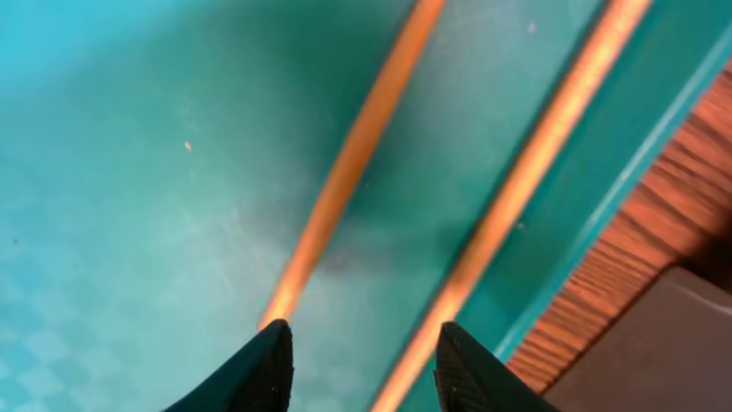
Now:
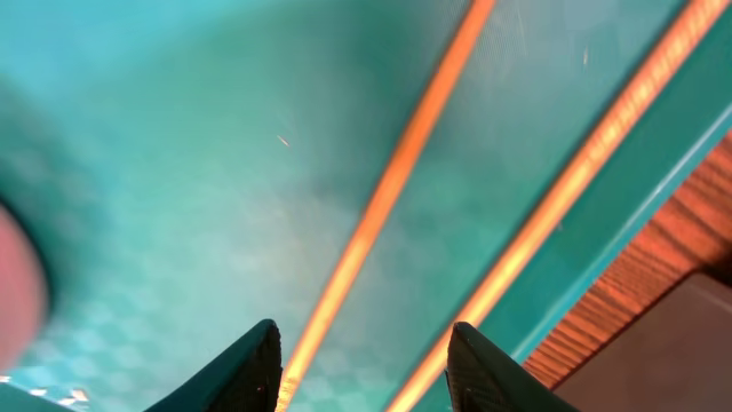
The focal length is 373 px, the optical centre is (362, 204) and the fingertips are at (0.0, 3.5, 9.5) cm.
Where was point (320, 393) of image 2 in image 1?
out of view
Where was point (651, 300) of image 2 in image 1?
[627, 300]
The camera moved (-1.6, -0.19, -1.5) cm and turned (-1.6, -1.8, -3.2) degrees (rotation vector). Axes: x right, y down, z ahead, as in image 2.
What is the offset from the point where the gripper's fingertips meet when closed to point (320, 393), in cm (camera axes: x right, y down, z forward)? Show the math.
Match in image 1: out of view, so can't triangulate
Depth ≈ 16.3 cm
Right of the camera = (x - centre x) × depth / focal length = (320 - 362) × 16.3 / 373 = -1.8 cm
Down from the camera = (y - centre y) × depth / focal length = (393 - 204) × 16.3 / 373 = 8.3 cm
Offset = (right, down, depth) - fingertips = (-1.8, 8.3, 16.3) - (0.0, 3.5, 9.5) = (-1.8, 4.8, 6.8) cm
Between the fingers? no
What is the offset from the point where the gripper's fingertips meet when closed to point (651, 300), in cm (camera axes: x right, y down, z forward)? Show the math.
Match in image 1: (627, 300)
Lens distortion: small
Corrected for the turn = (627, 300) rotated by (1.6, 1.8, 3.2) degrees = (637, 306)
Shift in x = 637 - 651 = -14 px
Pixels from centre = 637 - 362 = 275 px
Depth = (focal length × move right - pixels from centre × move ahead) / shift = (373 × (-1.6) - 275 × (-1.5)) / (-14) = (-596.8 - (-412.5)) / (-14) = -184.3 / (-14) = 13.2 cm
Right of the camera ≈ 10.4 cm
Down from the camera ≈ 3.4 cm
Offset = (right, down, depth) - fingertips = (10.4, 3.4, 13.2) - (0.0, 3.5, 9.5) = (10.4, -0.1, 3.7) cm
Between the fingers? no
